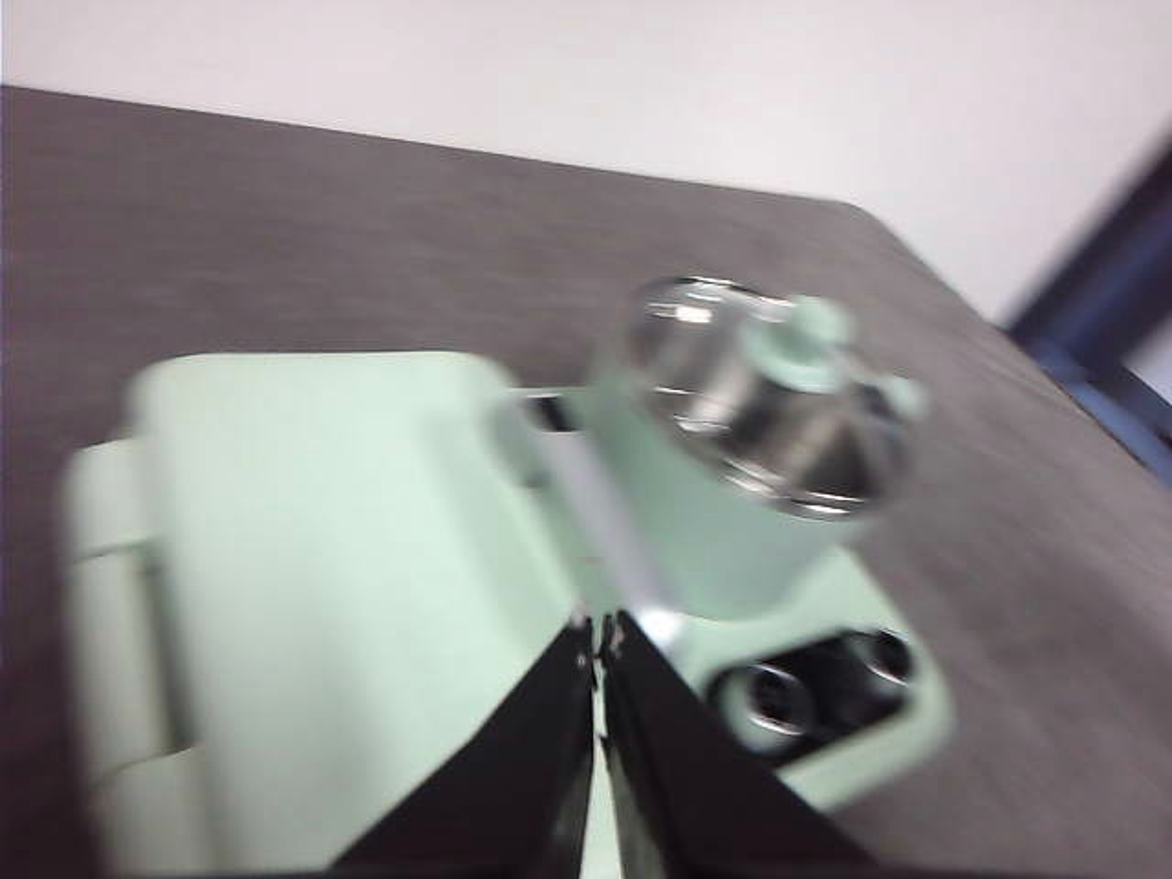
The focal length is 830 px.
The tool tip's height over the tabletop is 245 mm.
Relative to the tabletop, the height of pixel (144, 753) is 74 mm.
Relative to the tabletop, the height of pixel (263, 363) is 88 mm.
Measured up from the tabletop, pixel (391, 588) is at 88 mm.
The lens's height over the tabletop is 341 mm.
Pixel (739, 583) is 84 mm above the tabletop.
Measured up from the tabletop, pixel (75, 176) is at 0 mm.
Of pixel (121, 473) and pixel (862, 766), pixel (121, 473) is higher.
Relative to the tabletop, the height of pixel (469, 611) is 89 mm.
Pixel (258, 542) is 88 mm above the tabletop.
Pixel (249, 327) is 0 mm above the tabletop.
